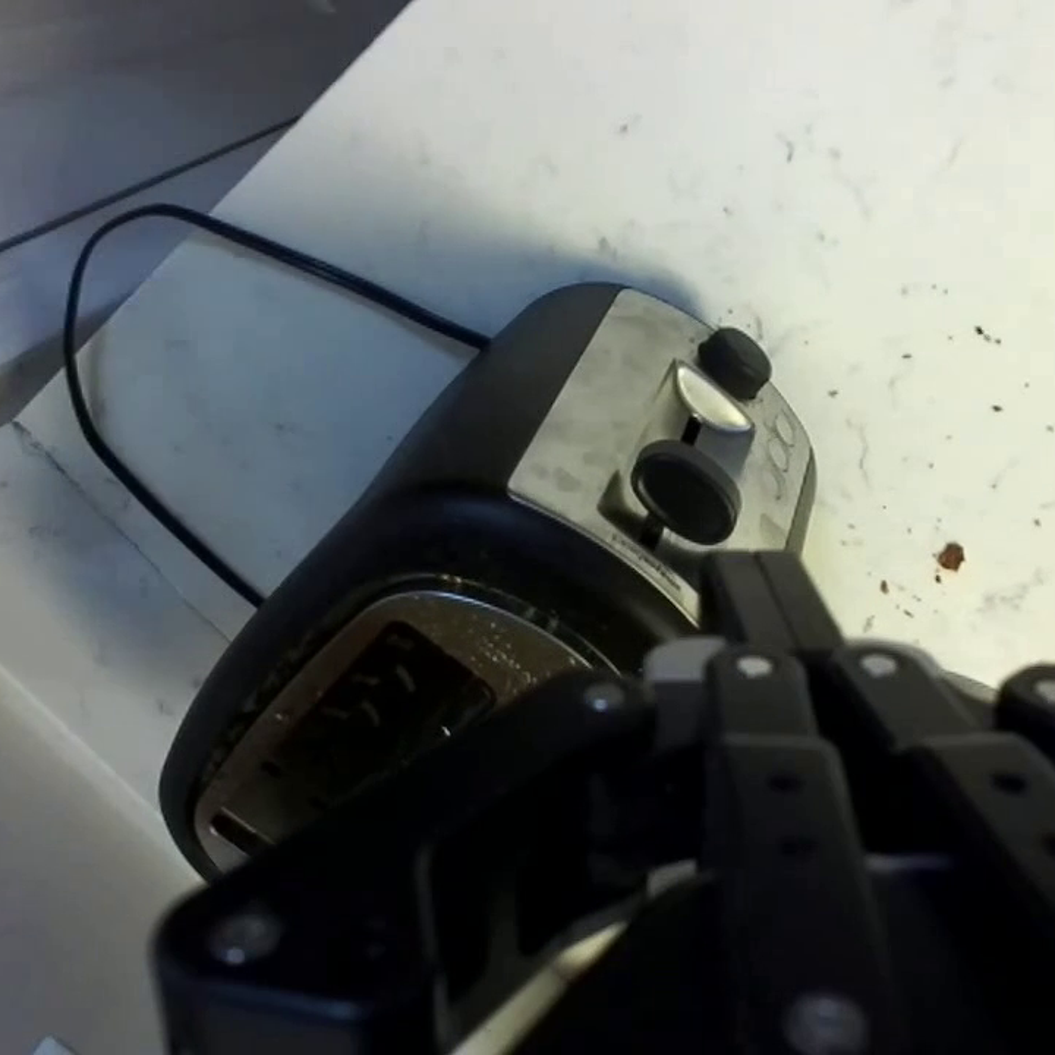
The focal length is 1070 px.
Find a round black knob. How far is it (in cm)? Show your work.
Location: (682, 481)
Opposite edges: (634, 462), (736, 519)
Size in pixels = sqrt((736 - 634)^2 + (519 - 462)^2) = 117 px
True size: about 3.5 cm
Distance from the camera = focal length * true size / size in pixels = 1070 * 3.5 / 117 = 32.0 cm
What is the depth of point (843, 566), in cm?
48.4
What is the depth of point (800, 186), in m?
0.41
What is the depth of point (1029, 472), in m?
0.44
